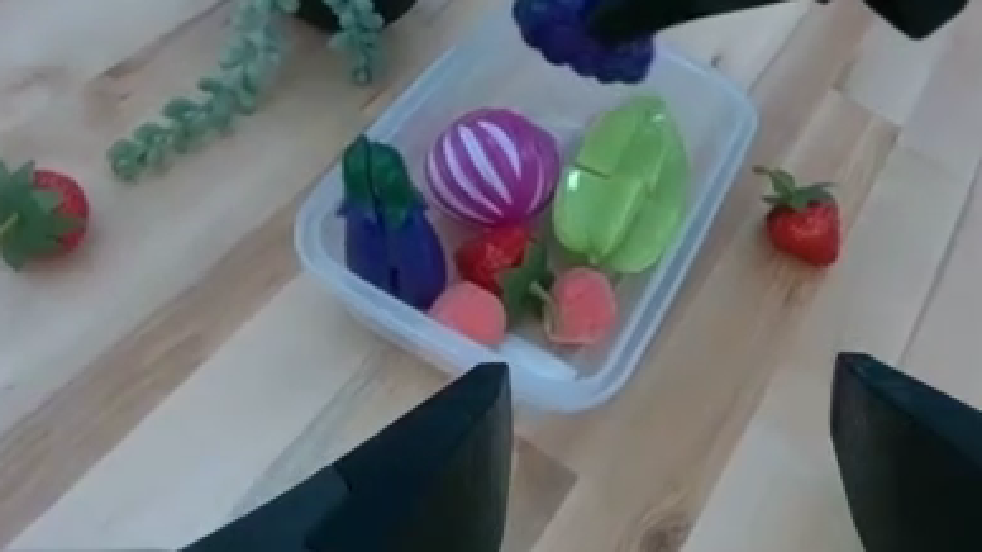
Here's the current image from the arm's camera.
Going by the picture alone, is the tupperware up or down from the red strawberry at 801,221? One word. down
Is the end effector offset to the right relative to the red strawberry at 801,221? Yes or no? no
The red strawberry at 801,221 stays put; if you carried the tupperware there, would you move it right or left across the image? right
Moving the gripper 0.21 m ahead, are its fingertips left short of the tupperware? Yes or no? no
